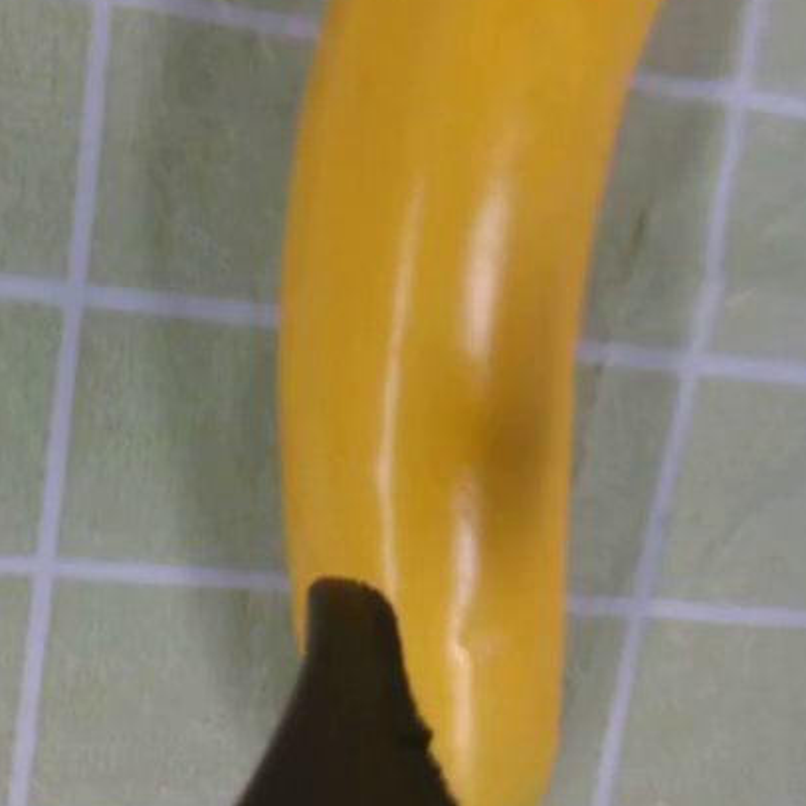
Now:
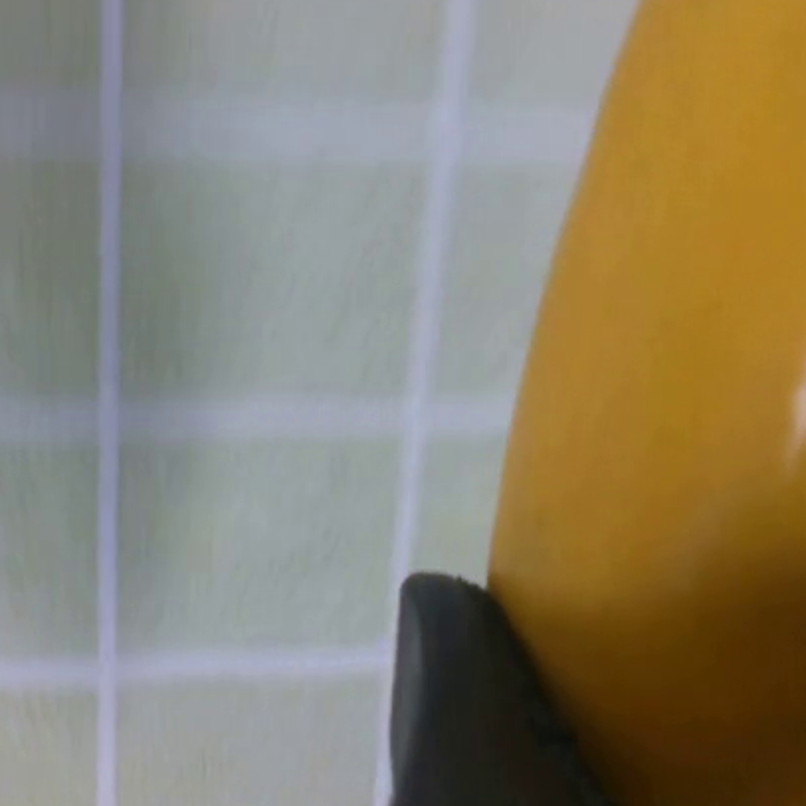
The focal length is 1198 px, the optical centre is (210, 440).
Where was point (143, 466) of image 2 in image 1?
[139, 48]
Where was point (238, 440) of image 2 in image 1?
[253, 36]
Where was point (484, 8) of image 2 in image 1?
out of view
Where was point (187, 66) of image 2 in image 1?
out of view
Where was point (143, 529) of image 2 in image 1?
[129, 132]
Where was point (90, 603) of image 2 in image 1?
[55, 216]
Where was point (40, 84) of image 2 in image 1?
out of view
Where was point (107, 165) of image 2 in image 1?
out of view
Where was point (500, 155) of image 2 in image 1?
out of view
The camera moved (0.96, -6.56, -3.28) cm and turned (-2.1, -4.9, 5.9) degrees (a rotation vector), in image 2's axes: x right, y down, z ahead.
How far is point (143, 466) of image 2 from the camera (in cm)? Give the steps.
In image 1: (139, 48)
Lens distortion: small
Corrected for the turn = (139, 48) rotated by (2.1, 4.9, -5.9) degrees = (199, 4)
Disparity in y = 4 - 466 = -462 px
Pixels from centre = 4 - 440 = -436 px
Depth = (focal length × move down - pixels from centre × move ahead) / disparity = (1198 × (-6.56) - (-436) × (-3.28)) / (-462) = (-7858.88 - 1430.08) / (-462) = -9288.96 / (-462) = 20.1 cm
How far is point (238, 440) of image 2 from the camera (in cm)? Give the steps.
In image 1: (253, 36)
Lens distortion: small
Corrected for the turn = (253, 36) rotated by (2.1, 4.9, -5.9) degrees = (312, -23)
Disparity in y = -23 - 440 = -463 px
Pixels from centre = -23 - 440 = -463 px
Depth = (focal length × move down - pixels from centre × move ahead) / disparity = (1198 × (-6.56) - (-463) × (-3.28)) / (-463) = (-7858.88 - 1518.64) / (-463) = -9377.52 / (-463) = 20.3 cm
